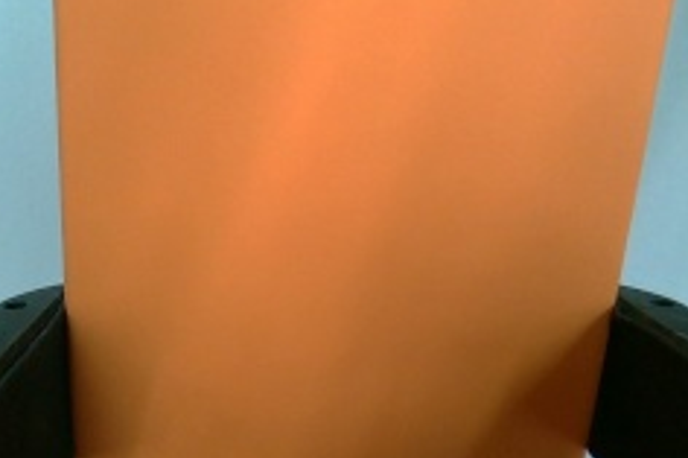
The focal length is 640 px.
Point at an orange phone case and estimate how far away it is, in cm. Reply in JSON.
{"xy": [354, 138], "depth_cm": 7.5}
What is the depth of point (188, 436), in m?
0.085
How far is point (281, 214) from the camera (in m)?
0.078
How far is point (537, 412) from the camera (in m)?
0.088
